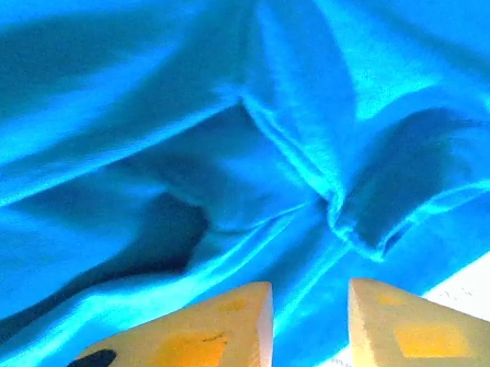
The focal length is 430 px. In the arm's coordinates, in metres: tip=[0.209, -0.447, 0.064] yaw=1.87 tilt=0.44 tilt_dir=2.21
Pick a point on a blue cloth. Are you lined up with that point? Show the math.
Blue cloth: pixel (303, 87)
Where the gripper would land: (259, 229)
Offset right in the image ≈ 0.011 m
Offset up in the image ≈ 0.043 m
Image right, in the arm's axes = (cos(yaw), sin(yaw)) = (cos(1.87), sin(1.87)) = (-0.295, 0.956)
Image up, in the arm's axes = (-sin(yaw), cos(yaw)) = (-0.956, -0.295)
Move = offset right × image right + offset up × image up = 0.011 × (-0.295, 0.956) + 0.043 × (-0.956, -0.295) = (-0.044, -0.002) m
New position = tip + move = (0.209, -0.447) + (-0.044, -0.002) = (0.165, -0.449) m
Length of the move = √((-0.044)² + (-0.002)²) = 0.044 m
Lined up (within 0.02 m)? 0.044 ≥ 0.02, so no
